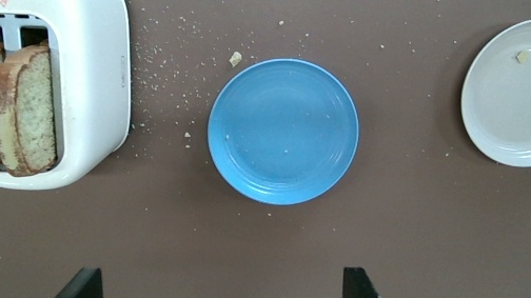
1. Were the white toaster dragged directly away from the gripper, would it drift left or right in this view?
Left
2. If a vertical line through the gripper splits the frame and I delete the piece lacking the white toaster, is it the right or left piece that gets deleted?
Right
